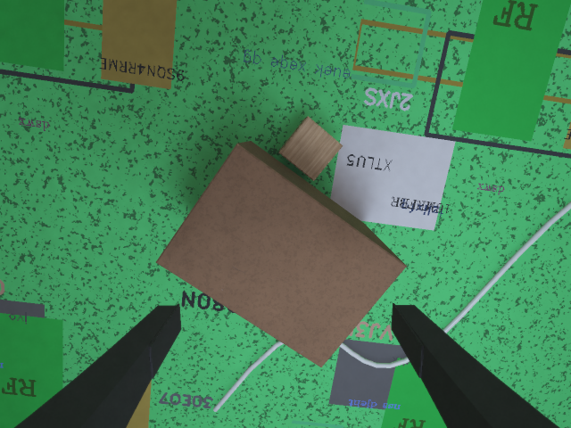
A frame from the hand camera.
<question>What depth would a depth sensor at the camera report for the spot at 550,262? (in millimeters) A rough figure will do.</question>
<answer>299</answer>
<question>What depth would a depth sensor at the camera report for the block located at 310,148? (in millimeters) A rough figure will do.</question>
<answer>241</answer>
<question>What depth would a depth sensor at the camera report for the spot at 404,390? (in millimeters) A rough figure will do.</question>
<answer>323</answer>
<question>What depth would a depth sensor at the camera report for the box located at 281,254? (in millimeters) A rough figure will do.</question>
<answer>189</answer>
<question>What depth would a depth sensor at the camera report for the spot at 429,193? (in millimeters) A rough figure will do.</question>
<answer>283</answer>
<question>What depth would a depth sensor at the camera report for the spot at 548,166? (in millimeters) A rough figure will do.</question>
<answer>280</answer>
